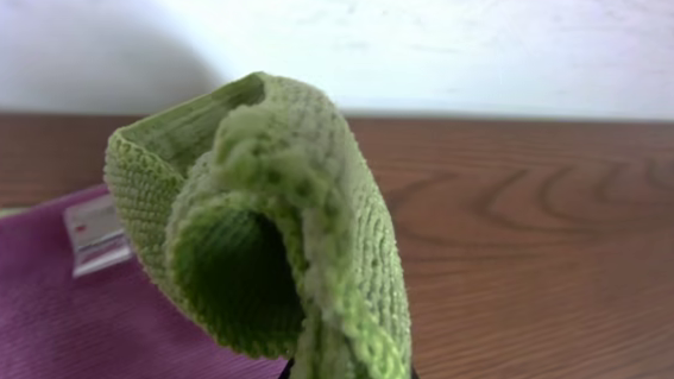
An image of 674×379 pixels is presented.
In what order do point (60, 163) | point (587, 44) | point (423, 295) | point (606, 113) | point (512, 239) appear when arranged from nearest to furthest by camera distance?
point (60, 163) < point (423, 295) < point (512, 239) < point (587, 44) < point (606, 113)

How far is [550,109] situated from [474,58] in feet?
0.63

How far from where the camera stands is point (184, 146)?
0.12m

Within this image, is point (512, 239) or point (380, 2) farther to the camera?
point (512, 239)

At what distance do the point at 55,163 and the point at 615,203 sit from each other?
22.64 inches

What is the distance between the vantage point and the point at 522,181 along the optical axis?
422 mm

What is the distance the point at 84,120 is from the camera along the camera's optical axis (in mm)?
278

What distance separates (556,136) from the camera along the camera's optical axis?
485 millimetres

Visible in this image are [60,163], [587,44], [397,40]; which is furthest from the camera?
[587,44]

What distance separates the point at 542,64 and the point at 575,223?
0.18 meters

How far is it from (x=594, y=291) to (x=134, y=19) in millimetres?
480

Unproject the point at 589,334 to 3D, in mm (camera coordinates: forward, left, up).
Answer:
(360, -243, -140)

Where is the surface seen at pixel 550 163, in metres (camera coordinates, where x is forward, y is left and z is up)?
(0.455, -0.257, 0.031)

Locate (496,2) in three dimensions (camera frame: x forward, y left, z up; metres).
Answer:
(0.334, -0.140, 0.163)

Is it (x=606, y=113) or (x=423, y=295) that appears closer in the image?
(x=423, y=295)

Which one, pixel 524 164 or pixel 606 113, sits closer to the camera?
pixel 524 164

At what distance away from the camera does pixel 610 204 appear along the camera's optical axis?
464mm

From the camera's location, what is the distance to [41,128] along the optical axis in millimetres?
265

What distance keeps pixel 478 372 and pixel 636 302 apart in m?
0.24

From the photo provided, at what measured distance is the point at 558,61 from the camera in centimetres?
43.3

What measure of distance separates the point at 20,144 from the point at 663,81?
73.9 cm

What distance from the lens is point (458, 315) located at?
319 mm

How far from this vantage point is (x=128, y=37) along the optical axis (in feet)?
0.92
